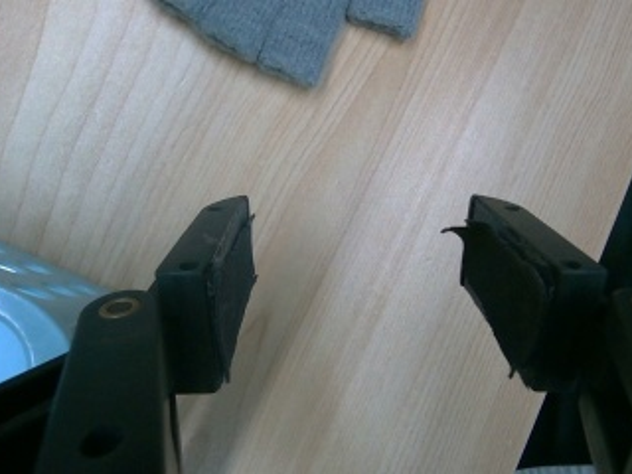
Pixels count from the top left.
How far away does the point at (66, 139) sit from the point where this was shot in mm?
About 161 millimetres
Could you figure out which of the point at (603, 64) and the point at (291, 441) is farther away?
The point at (603, 64)
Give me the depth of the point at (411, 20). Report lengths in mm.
About 175 millimetres
